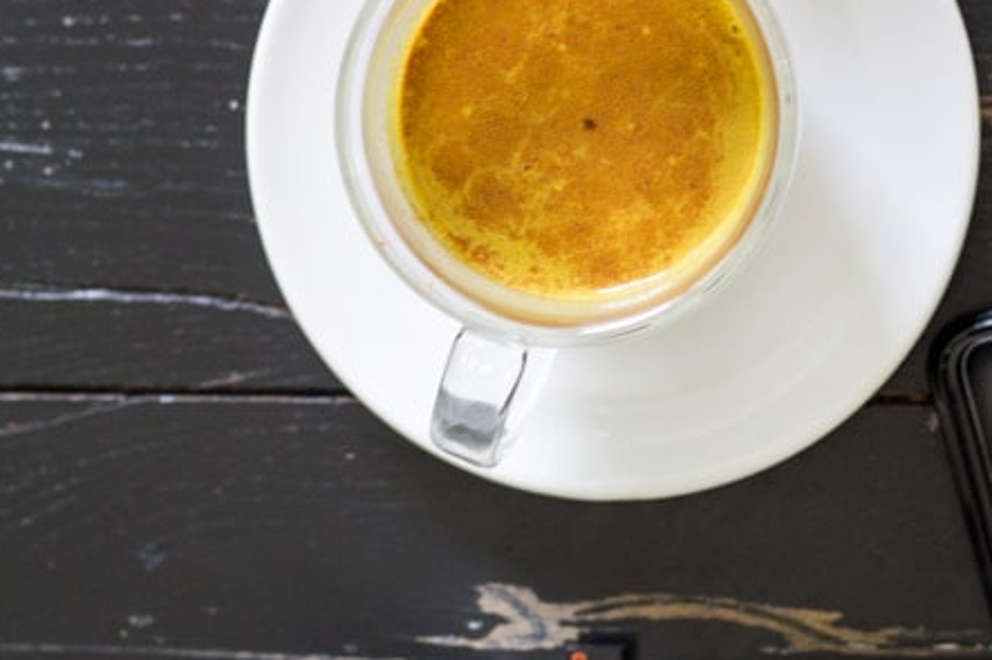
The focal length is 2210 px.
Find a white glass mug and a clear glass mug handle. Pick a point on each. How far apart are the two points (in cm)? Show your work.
White glass mug: at (451, 276), depth ≈ 47.4 cm
Clear glass mug handle: at (487, 397), depth ≈ 45.5 cm
Gap across the image ≈ 2.7 cm
Depth gap = 47.4 - 45.5 = 1.9 cm
Total distance = sqrt(gap across the image^2 + depth gap^2) = sqrt(2.7^2 + 1.9^2) = 3.3 cm
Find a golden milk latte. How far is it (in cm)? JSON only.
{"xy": [587, 117], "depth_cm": 47.5}
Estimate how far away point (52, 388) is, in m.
0.52
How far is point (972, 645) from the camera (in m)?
0.52
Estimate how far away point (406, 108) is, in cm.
47.8
